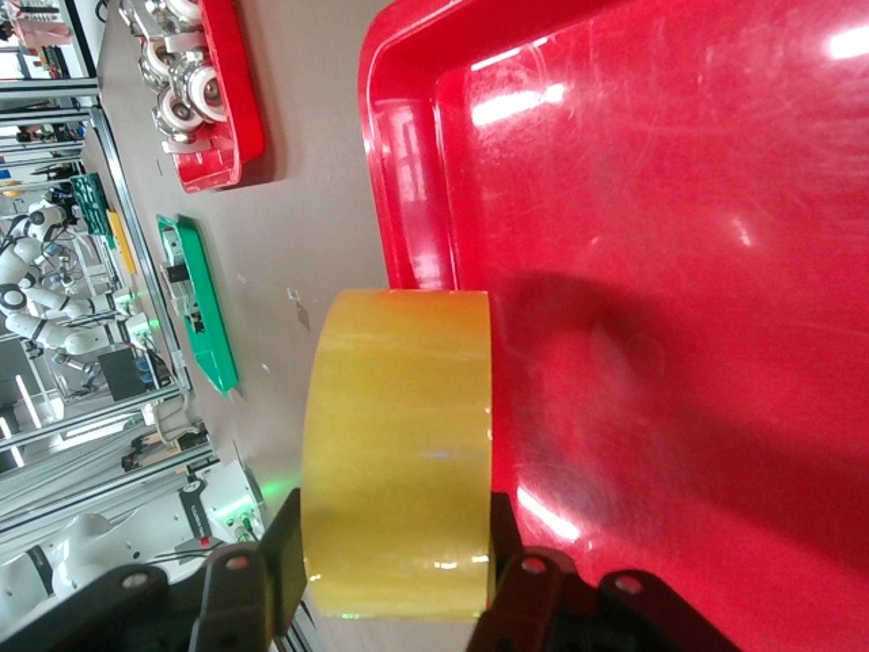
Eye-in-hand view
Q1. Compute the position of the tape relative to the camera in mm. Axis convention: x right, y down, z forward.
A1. -10, 26, 127

